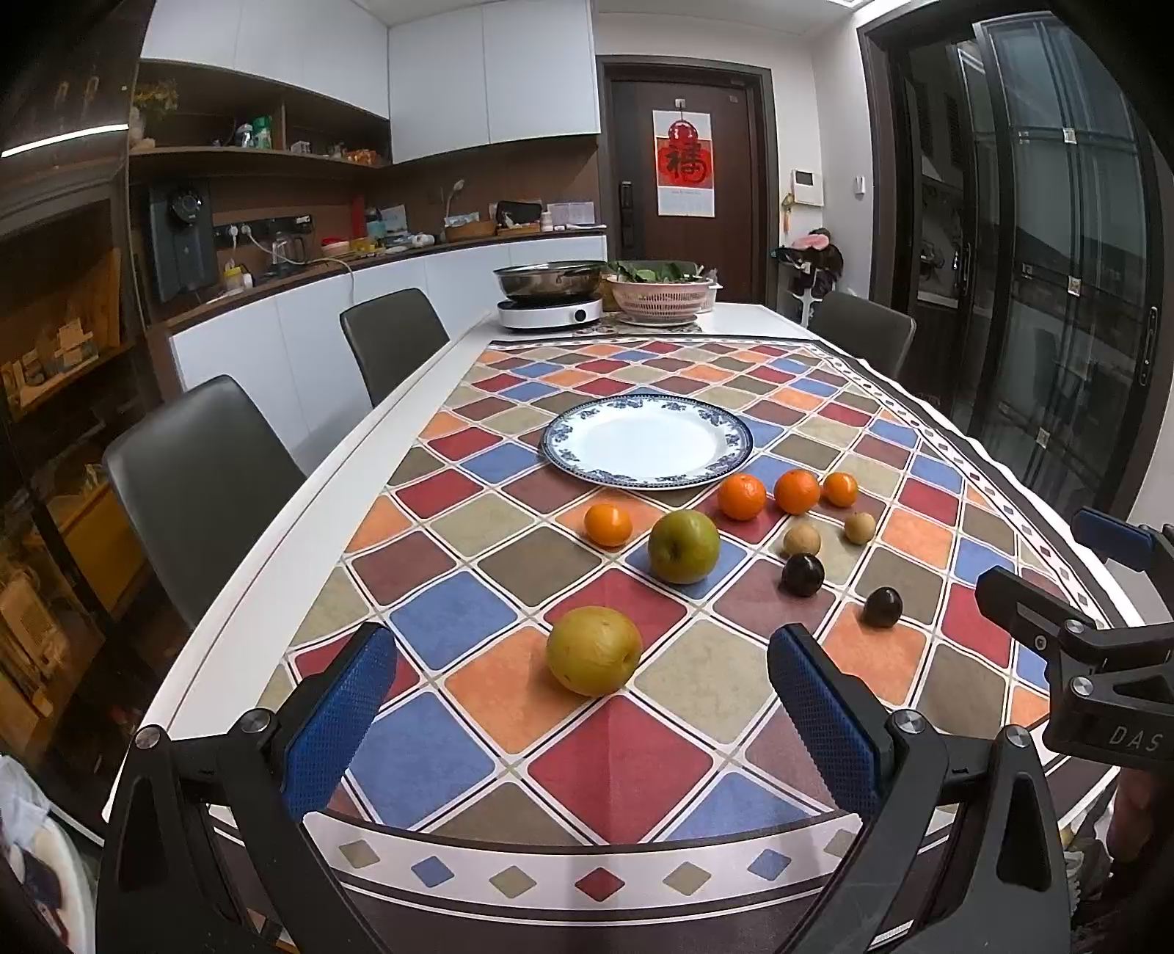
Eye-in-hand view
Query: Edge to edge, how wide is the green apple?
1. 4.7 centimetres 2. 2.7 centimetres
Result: 1
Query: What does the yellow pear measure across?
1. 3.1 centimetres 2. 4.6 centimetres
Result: 2
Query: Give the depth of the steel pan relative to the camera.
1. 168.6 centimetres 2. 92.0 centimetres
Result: 2
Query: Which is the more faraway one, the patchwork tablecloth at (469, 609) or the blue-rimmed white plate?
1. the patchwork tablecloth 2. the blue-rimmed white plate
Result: 2
